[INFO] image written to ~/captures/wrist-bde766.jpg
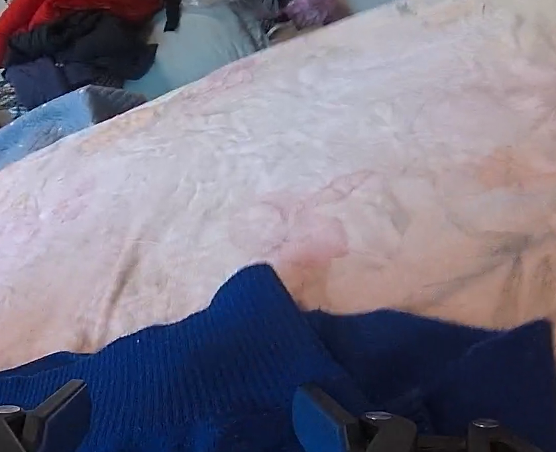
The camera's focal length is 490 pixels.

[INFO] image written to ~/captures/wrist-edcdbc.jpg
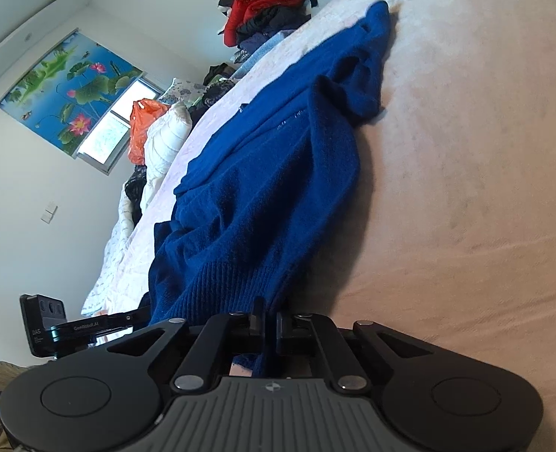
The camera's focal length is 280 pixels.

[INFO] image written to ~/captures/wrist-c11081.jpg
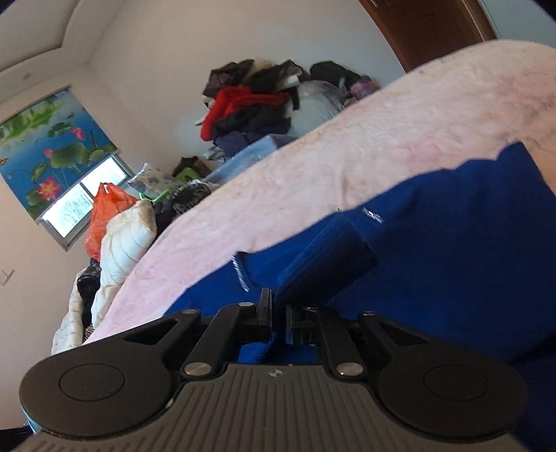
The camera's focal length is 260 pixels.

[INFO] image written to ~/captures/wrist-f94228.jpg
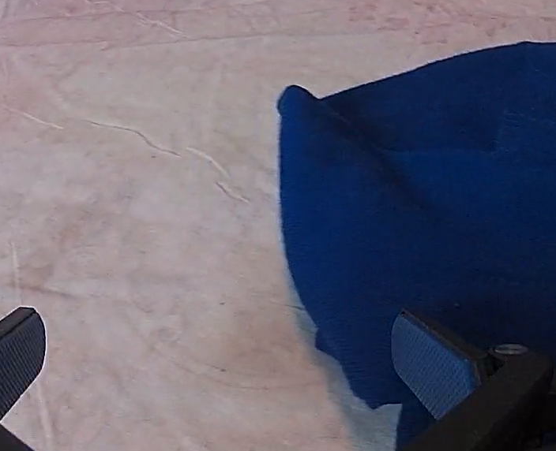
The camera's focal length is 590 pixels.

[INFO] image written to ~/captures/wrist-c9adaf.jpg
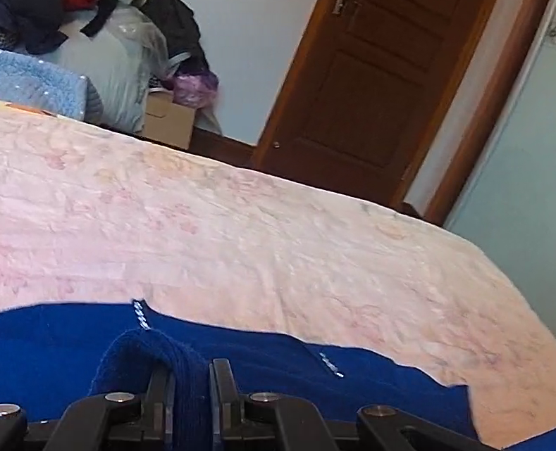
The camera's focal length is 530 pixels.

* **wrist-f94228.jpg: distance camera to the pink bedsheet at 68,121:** 0.31m
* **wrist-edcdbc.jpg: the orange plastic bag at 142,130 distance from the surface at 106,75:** 1.82m
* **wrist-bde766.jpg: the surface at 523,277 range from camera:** 0.18m
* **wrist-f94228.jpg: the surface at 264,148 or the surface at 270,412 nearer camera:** The surface at 270,412
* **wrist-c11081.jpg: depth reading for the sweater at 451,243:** 0.16m
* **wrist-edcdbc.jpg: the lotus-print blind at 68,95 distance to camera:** 1.93m
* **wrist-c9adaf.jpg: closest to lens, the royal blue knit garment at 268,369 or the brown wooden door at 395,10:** The royal blue knit garment
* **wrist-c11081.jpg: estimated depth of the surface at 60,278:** 1.58m
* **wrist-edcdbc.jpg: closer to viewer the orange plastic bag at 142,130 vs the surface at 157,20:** The orange plastic bag at 142,130
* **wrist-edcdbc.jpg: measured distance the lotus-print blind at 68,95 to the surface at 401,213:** 3.06m
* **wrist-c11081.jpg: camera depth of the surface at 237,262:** 0.35m
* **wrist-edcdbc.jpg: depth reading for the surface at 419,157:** 0.14m
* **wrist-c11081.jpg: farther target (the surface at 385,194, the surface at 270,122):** The surface at 270,122
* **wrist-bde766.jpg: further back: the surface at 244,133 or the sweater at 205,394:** The surface at 244,133
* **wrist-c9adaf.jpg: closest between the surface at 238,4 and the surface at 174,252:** The surface at 174,252
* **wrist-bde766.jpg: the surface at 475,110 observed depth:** 0.29m
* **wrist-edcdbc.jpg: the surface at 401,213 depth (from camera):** 0.13m
